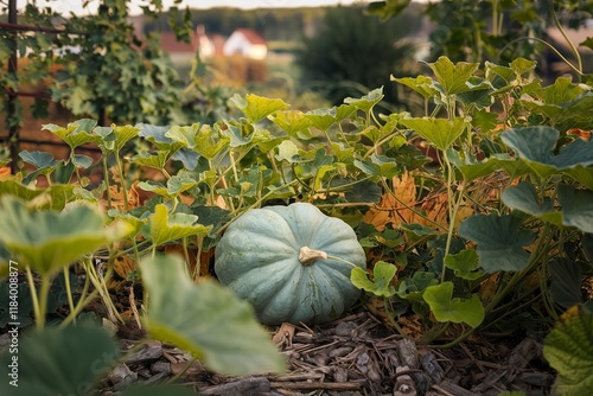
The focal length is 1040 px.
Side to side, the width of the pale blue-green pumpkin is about 0.27 m.
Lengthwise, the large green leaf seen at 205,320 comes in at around 0.25 m.
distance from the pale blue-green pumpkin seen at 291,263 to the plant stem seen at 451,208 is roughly 0.31 m
